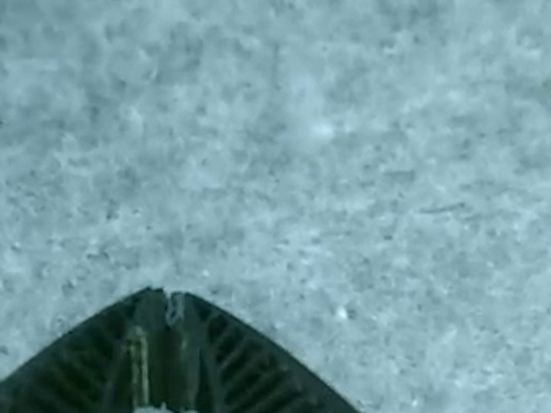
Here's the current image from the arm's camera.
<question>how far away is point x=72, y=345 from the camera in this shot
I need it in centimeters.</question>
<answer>The depth of point x=72, y=345 is 10.8cm.</answer>
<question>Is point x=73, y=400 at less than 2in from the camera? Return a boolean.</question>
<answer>false</answer>
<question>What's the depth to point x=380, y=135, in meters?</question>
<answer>Point x=380, y=135 is at a depth of 0.132m.</answer>
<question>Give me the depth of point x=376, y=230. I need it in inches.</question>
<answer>Point x=376, y=230 appears at a camera distance of 5.4in.</answer>
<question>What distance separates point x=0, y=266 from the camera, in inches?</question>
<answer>In camera coordinates, point x=0, y=266 has a depth of 5.4in.</answer>
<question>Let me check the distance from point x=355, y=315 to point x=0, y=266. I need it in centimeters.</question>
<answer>The distance of point x=355, y=315 from point x=0, y=266 is about 6.8cm.</answer>
